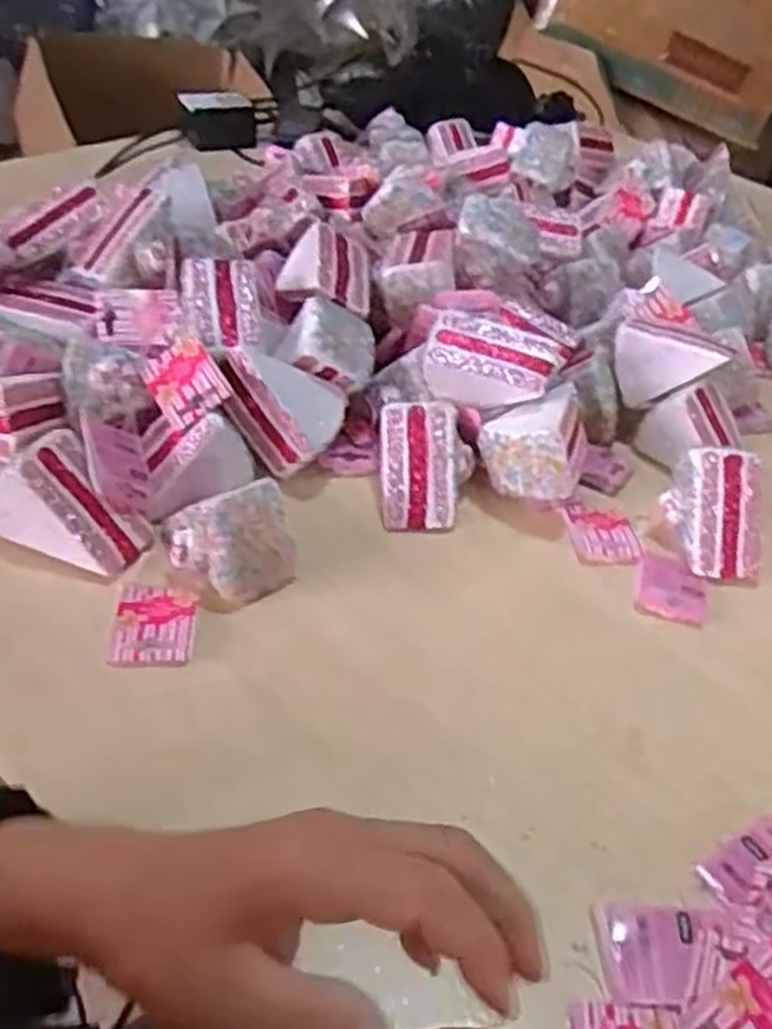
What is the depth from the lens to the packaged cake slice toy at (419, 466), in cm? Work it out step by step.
Opposite edges: (419, 401), (419, 532)
True size across the line of sight ≈ 9.0 cm
Size in the image = 532 − 401 = 131 px
Focal length ≈ 910 px
Depth = focal length × true size ÷ size in the image = 910 × 9.0 ÷ 131 = 62.5 cm
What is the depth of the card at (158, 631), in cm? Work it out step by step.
Opposite edges: (112, 625), (195, 625)
True size across the line of sight ≈ 4.7 cm
Size in the image = 195 − 112 = 83 px
Depth = focal length × true size ÷ size in the image = 910 × 4.7 ÷ 83 = 51.5 cm
